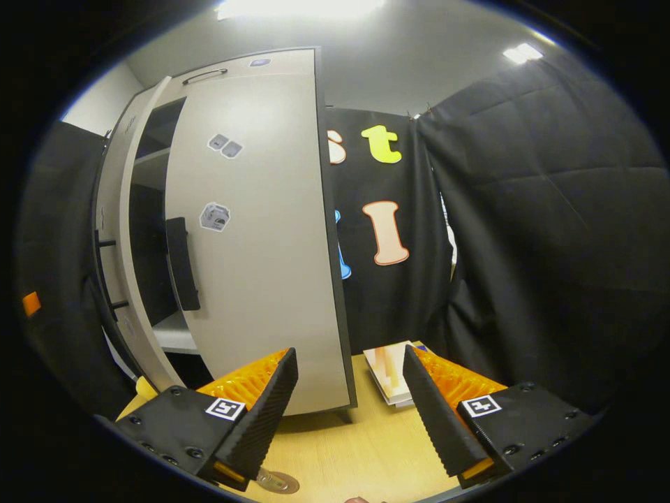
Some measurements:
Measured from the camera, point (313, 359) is 349 millimeters away.
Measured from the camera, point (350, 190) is 904 millimeters away.
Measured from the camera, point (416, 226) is 984 millimeters away.
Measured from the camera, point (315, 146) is 318 millimeters away.
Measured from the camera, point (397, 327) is 936 millimeters away.
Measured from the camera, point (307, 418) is 478 millimeters away.
